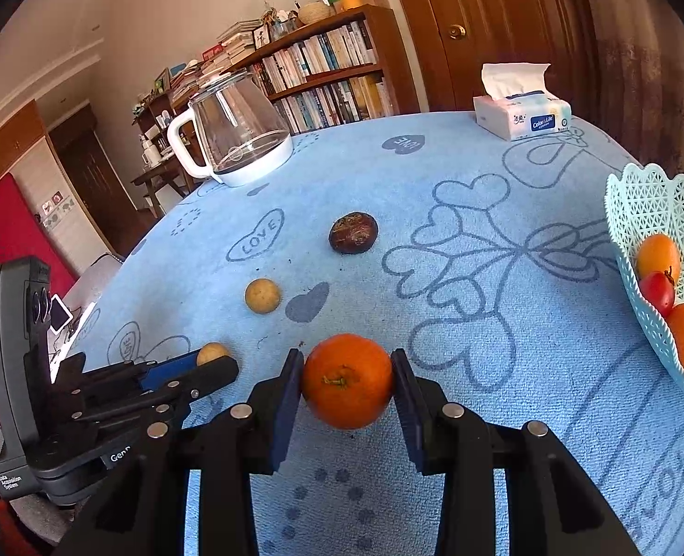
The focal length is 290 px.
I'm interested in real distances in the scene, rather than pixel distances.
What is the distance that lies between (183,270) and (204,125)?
269 millimetres

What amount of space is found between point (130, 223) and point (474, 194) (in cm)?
490.4

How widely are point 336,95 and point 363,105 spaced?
0.144 metres

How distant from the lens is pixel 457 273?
182mm

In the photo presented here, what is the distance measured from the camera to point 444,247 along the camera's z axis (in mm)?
203

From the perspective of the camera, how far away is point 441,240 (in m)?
0.208

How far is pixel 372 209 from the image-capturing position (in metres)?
0.265

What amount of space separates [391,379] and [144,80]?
335.4 cm

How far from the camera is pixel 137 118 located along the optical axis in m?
2.030

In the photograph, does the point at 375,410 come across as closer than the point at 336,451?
Yes

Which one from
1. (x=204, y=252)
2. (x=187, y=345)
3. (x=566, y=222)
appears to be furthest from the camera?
(x=204, y=252)

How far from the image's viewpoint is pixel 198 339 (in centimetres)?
21.4

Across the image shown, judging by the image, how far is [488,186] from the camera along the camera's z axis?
0.774ft

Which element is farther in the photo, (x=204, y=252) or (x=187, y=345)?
(x=204, y=252)

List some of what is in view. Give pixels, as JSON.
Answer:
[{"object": "basket", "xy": [631, 206]}]

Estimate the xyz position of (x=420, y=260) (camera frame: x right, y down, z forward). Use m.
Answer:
(0.056, -0.013, 0.201)

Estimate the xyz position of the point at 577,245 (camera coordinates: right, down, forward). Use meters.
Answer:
(0.175, -0.026, 0.159)

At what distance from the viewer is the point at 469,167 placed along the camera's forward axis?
0.269 meters
